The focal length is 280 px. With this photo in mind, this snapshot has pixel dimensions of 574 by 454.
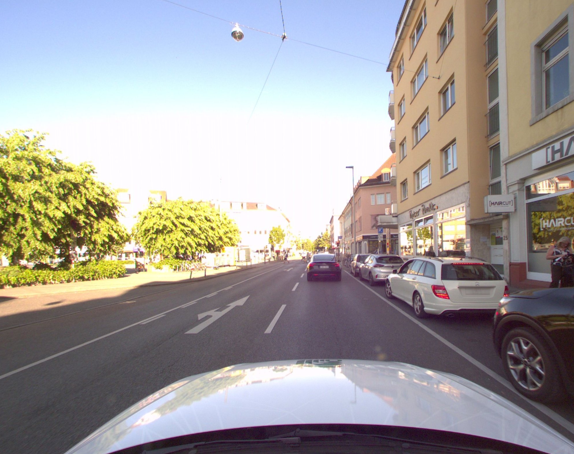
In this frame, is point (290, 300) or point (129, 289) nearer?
point (290, 300)

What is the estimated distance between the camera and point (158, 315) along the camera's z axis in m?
7.62

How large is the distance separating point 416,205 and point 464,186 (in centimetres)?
617

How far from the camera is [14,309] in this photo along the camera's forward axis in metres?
10.1

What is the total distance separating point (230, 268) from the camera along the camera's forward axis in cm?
3062

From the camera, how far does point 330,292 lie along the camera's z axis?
34.1 feet

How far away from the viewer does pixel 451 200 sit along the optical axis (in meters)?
13.5

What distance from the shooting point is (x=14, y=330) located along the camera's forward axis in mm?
7111

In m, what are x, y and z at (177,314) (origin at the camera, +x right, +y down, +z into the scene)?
(-2.85, 2.29, 7.58)

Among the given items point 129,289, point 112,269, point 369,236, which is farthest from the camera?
point 369,236

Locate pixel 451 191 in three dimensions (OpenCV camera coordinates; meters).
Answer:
(8.34, -1.77, 13.63)

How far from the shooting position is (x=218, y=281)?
17.1 m

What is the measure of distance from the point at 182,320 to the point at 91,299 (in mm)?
7167

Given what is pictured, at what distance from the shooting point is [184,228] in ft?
85.4

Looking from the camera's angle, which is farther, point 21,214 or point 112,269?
point 112,269

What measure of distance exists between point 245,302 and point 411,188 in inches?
619

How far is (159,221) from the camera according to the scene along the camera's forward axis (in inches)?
990

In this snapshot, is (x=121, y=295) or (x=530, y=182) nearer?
(x=530, y=182)

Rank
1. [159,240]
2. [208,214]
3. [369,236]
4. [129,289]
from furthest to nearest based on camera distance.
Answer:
[369,236], [208,214], [159,240], [129,289]

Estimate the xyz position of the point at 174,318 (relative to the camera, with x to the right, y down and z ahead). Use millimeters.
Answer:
(-2705, 2232, 7026)

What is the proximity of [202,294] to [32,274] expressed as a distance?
1090 centimetres

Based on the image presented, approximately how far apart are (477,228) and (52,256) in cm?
2145

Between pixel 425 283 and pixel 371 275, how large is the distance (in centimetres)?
633
